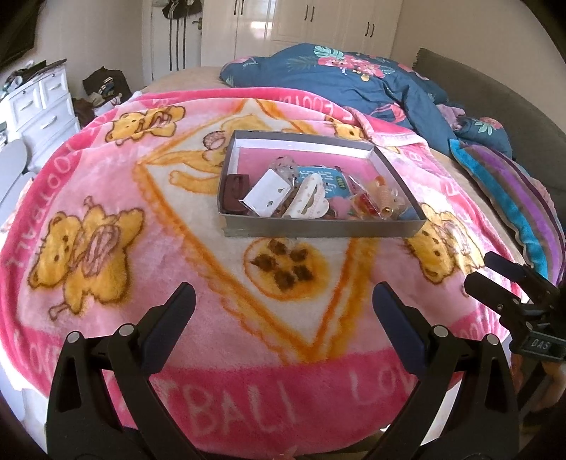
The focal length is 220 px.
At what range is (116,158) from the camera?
32.9 cm

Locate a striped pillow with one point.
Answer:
[512,197]

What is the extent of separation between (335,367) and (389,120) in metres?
0.763

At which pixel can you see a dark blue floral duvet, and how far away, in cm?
(353, 78), 53.1 cm

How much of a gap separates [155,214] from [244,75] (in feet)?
2.258

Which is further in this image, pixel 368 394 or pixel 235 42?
pixel 235 42

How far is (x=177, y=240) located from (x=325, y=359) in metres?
0.216

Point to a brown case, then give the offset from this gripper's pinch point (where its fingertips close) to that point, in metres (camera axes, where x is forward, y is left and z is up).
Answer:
(236, 189), offset (0.157, 0.063, 0.083)

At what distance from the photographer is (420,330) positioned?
0.064m

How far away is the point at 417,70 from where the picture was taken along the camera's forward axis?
142.4cm

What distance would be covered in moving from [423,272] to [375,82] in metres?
0.603

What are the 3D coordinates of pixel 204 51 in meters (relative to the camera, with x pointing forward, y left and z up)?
(1.783, 0.895, 1.996)

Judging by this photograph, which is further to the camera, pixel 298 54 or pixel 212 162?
pixel 298 54

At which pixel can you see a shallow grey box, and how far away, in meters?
(318, 228), 0.267 meters

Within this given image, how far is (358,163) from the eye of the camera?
1.402ft

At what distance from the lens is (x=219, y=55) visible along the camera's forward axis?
6.111 feet

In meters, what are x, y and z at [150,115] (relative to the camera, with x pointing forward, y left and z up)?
(0.441, 0.350, 0.291)

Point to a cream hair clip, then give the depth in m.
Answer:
[311,199], 0.276 m

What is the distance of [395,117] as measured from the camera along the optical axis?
0.629 metres

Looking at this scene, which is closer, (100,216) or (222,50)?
(100,216)

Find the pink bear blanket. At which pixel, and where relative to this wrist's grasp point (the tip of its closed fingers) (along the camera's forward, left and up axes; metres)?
(142, 247), offset (0.096, 0.173, 0.008)

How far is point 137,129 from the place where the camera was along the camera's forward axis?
0.406 meters

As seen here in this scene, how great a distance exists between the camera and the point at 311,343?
0.187m
